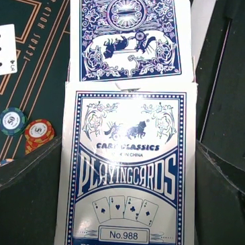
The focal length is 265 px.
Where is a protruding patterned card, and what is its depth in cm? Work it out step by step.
Location: (124, 22)
Edge pixels: (71, 23), (183, 15)
Span in the image = √((183 - 71)² + (23 - 15)²) = 112 px
Real span ≈ 6.1 cm
Distance = focal length · real span / span in the image = 265 · 6.1 / 112 = 14.4 cm
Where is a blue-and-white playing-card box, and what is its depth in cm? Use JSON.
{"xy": [127, 197], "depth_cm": 12.2}
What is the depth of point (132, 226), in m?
0.119
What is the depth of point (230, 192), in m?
0.078
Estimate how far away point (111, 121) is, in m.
0.130
